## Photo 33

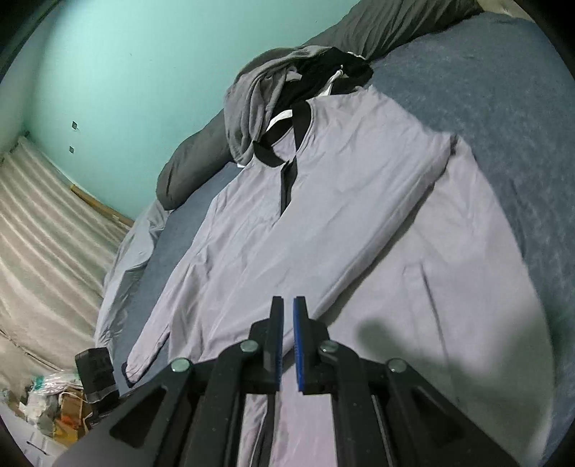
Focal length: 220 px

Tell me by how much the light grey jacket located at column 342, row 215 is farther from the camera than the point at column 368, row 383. Approximately 16.7 centimeters
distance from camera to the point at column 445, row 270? Approximately 13.8 centimeters
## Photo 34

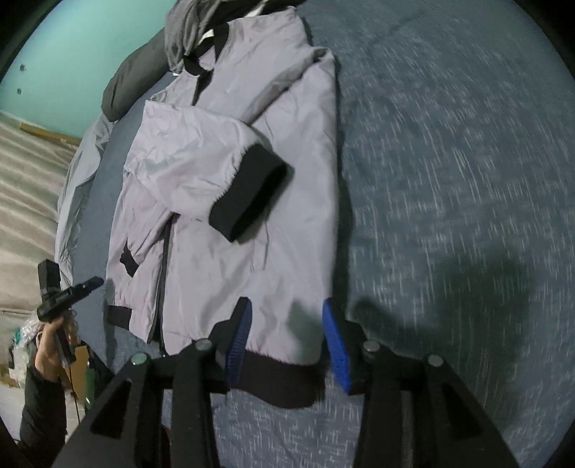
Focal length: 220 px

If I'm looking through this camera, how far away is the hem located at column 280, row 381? Approximately 15.3 centimeters
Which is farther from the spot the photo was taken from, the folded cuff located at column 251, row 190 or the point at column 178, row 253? The point at column 178, row 253
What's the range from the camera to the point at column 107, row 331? Approximately 38.8 centimeters
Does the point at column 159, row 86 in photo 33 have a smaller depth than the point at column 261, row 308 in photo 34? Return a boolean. False
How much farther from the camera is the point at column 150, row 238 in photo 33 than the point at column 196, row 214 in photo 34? 92.9 centimeters
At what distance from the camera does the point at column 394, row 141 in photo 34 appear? Approximately 17.0 centimeters
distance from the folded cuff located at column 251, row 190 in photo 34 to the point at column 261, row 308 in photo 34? Approximately 10.6 centimeters
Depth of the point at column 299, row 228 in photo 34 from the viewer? Approximately 18.1 centimeters
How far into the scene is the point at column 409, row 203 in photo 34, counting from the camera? Approximately 15.5 centimeters
